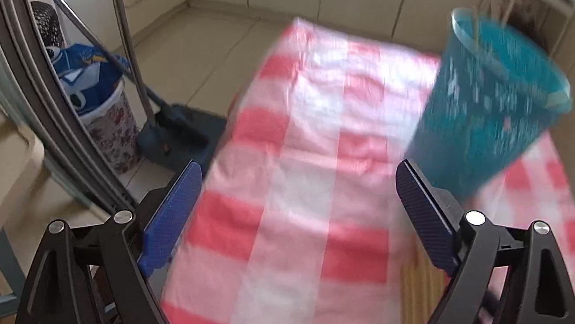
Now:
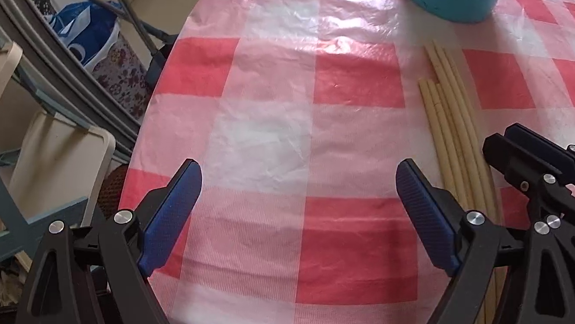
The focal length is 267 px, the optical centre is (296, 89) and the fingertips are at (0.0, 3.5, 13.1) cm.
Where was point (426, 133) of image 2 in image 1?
[397, 303]
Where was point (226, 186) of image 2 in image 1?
out of view
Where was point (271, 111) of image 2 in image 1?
[287, 281]
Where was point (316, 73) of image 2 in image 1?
[324, 254]
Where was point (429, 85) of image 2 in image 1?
[410, 269]
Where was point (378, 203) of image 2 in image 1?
out of view
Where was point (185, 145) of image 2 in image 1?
[216, 294]
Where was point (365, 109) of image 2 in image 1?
[356, 284]
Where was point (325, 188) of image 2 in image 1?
out of view
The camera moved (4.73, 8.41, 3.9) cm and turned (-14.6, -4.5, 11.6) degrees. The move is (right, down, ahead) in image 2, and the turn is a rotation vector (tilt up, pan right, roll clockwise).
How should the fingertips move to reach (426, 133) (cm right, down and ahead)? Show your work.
Same point in image 1: (397, 303)
Lens distortion: too large to triangulate
Depth ≈ 14.2 cm
Right of the camera ≈ 7.6 cm
Down from the camera ≈ 2.6 cm
Offset = (right, down, depth) − fingertips = (7.6, 2.6, 14.2) − (0.0, 3.5, 13.1) = (7.6, -0.9, 1.1) cm
Would the fingertips close on that exact spot? no
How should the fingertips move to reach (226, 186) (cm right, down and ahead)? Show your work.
Same point in image 1: out of view, so can't triangulate
Depth ≈ 13.0 cm
Right of the camera ≈ -3.7 cm
Down from the camera ≈ 5.1 cm
Offset = (right, down, depth) − fingertips = (-3.7, 5.1, 13.0) − (0.0, 3.5, 13.1) = (-3.7, 1.6, -0.1) cm
Would the fingertips close on that exact spot? maybe
